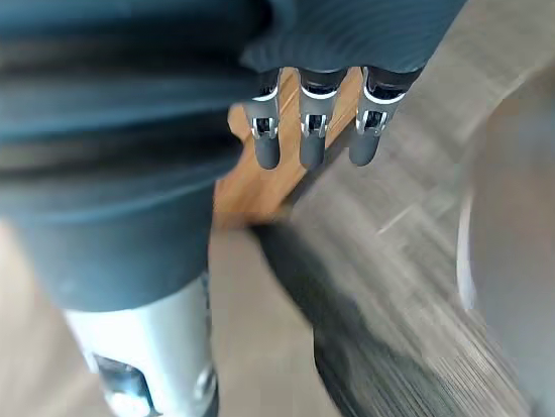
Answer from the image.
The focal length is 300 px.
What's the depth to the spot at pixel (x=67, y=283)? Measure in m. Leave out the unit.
0.073
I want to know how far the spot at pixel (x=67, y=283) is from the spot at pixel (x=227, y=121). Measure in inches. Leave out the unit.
2.1
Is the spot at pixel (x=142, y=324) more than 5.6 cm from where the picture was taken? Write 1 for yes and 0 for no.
1
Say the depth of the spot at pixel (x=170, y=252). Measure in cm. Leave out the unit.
8.5
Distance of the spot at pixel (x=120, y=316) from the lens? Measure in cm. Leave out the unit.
8.7
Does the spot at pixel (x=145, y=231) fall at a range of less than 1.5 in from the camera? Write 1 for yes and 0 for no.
0
